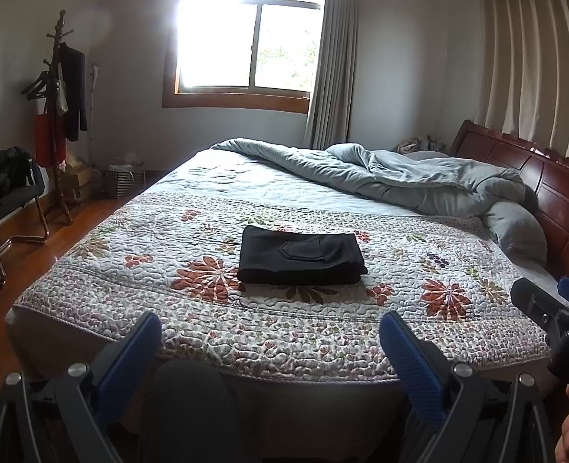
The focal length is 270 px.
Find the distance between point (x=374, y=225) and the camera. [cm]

100.8

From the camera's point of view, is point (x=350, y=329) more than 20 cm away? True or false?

True.

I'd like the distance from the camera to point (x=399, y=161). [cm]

139.6

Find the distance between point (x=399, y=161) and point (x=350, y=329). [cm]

118.8

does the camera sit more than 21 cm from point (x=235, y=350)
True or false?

True.

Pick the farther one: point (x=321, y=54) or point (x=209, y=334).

point (x=321, y=54)

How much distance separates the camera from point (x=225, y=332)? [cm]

46.4

